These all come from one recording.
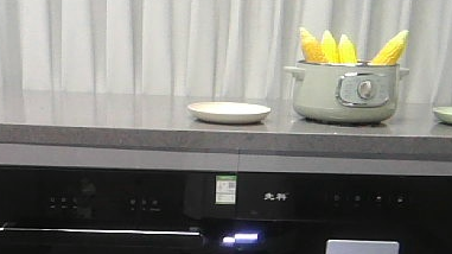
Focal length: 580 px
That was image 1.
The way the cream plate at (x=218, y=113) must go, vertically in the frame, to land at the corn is up.
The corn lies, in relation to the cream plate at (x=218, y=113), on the right side of it in the image.
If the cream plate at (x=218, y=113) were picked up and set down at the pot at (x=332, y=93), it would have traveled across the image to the right.
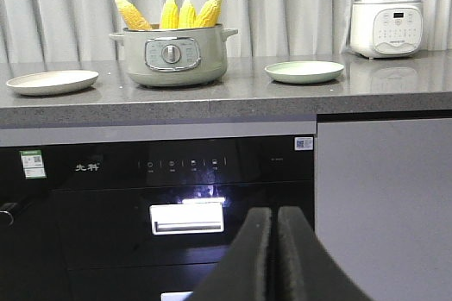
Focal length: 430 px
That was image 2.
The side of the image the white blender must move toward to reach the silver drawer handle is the left.
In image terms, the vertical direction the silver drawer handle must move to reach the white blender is up.
